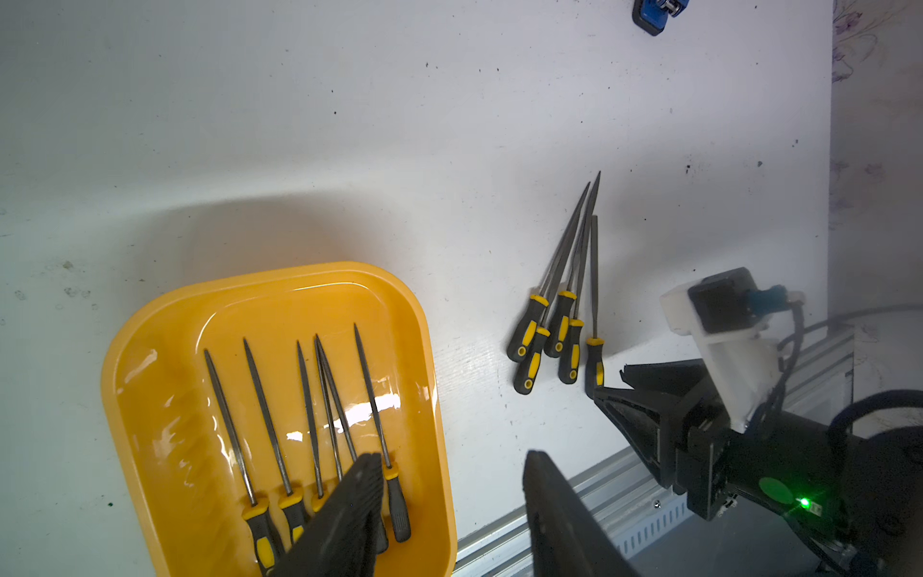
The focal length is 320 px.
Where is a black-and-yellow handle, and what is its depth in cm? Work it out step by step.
Location: (527, 327)
Edge pixels: (511, 360), (542, 296)
Span in pixels = √((542 − 511)² + (360 − 296)²) = 71 px
Physical span ≈ 6.3 cm
Depth = focal length × physical span / span in pixels = 320 × 6.3 / 71 = 28.4 cm
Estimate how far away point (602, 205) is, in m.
0.33
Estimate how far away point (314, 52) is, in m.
0.23
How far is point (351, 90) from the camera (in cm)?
23.9
